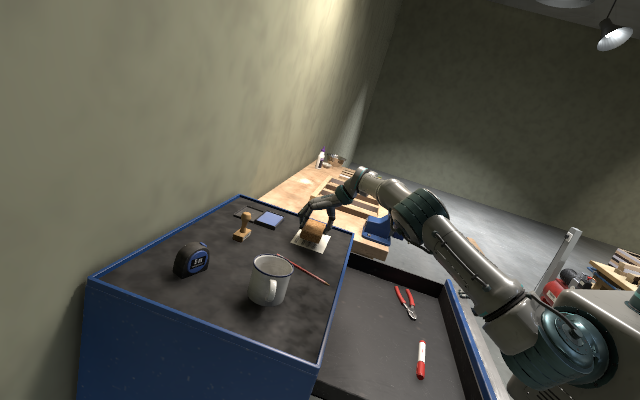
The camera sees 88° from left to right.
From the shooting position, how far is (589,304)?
54.8cm

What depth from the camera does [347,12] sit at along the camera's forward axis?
7.050 feet

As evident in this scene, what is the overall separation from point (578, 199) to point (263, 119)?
9039 mm

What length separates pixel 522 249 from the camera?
5341 mm

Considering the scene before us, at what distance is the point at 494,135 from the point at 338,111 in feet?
19.84

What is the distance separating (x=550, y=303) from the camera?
3.21m

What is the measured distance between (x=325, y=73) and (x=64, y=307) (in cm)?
186.3

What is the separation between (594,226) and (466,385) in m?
9.39

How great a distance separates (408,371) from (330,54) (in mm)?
1827

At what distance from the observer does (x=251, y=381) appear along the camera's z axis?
1.989 ft

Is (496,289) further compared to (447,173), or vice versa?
(447,173)

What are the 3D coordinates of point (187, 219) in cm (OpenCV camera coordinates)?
(-37.8, 5.6, 95.4)

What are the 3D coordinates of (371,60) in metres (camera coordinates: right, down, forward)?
(0.742, -2.010, 4.823)

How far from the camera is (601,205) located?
25.432ft

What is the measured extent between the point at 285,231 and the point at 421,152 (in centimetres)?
769.4

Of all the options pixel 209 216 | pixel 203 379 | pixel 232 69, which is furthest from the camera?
pixel 209 216

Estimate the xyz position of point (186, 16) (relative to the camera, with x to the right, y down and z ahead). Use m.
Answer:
(-0.267, -0.367, 0.670)

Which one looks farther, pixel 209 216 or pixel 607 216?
pixel 607 216

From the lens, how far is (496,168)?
7980mm

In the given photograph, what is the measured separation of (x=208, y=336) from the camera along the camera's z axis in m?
0.60

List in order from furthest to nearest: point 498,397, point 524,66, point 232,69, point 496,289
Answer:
point 524,66, point 232,69, point 498,397, point 496,289

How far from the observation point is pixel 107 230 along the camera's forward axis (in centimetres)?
65.0

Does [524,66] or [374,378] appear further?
[524,66]
